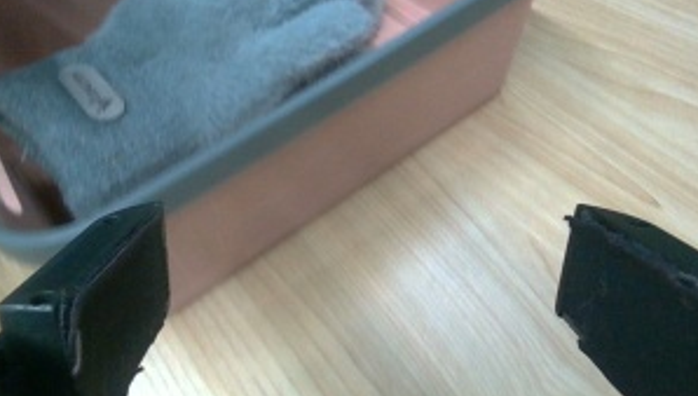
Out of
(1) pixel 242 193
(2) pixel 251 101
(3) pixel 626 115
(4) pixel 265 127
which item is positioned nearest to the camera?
(4) pixel 265 127

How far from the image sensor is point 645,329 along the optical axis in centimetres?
7.7

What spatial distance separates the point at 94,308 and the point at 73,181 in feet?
0.495

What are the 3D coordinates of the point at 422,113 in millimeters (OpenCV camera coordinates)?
(34, -40, 244)

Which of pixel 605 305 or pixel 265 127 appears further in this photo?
pixel 265 127

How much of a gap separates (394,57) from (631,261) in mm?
130

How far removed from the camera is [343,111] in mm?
198

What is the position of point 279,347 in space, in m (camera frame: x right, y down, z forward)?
(-0.030, 0.065, 0.216)

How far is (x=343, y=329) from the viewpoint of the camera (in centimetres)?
22.0

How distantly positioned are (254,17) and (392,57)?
0.091 meters

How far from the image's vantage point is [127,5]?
9.58 inches

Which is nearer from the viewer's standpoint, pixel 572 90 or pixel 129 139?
pixel 129 139

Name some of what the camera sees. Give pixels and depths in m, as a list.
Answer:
- pink bin (380, 151): 0.242 m

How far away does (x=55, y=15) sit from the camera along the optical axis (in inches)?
10.19

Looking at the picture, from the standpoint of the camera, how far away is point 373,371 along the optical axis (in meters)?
0.210

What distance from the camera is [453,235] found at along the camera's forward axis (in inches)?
9.59

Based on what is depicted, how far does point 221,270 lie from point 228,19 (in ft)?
0.392

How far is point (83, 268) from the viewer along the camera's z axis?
0.220ft
